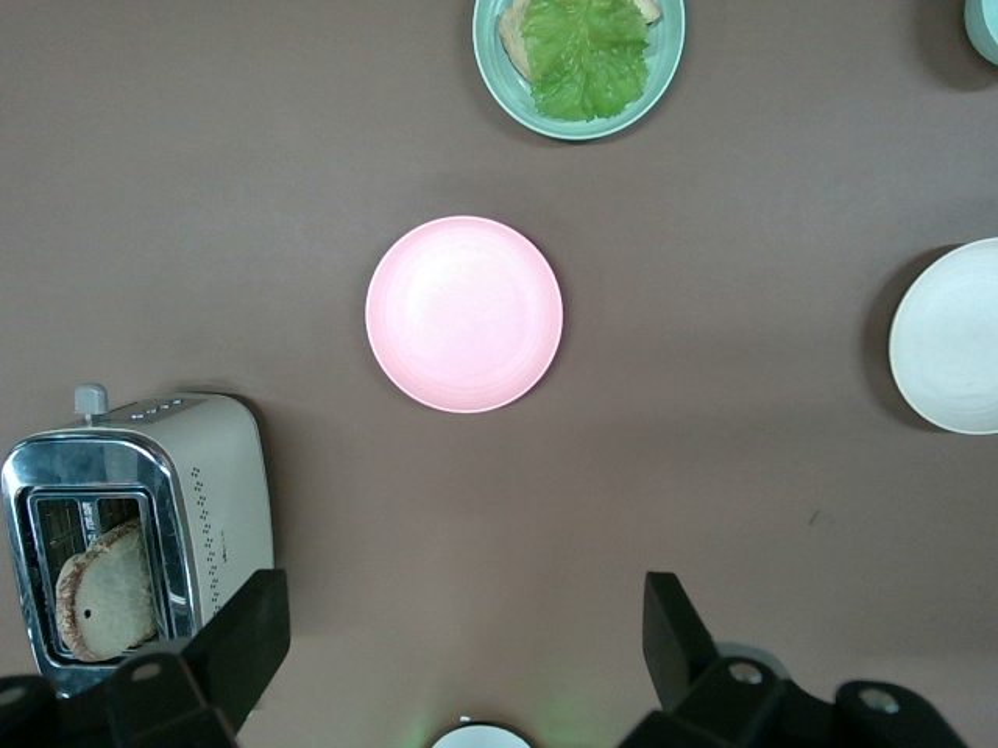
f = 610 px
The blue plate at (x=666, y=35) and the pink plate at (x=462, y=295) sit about 306 millimeters from each other.
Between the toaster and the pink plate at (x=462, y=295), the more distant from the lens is the pink plate.
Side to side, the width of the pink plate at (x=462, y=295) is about 196 millimeters.
